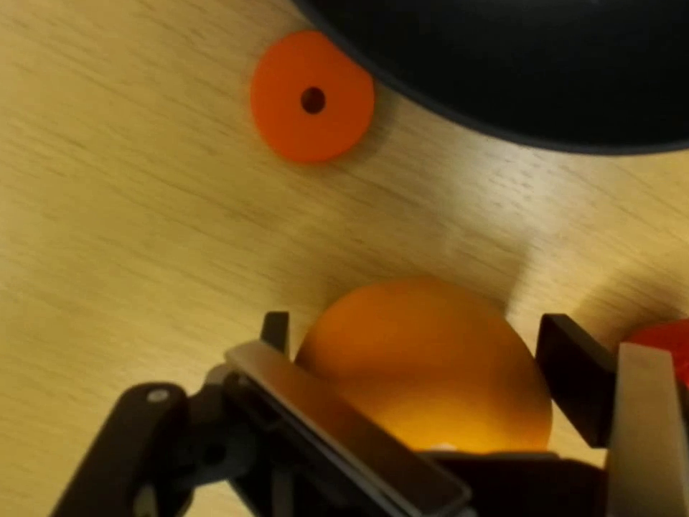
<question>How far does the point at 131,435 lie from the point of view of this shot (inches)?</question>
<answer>3.5 in</answer>
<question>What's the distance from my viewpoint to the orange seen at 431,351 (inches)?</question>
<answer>5.4 in</answer>
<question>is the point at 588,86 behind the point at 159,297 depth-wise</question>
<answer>No</answer>
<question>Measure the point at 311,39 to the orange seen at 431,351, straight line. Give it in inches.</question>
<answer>3.6 in</answer>
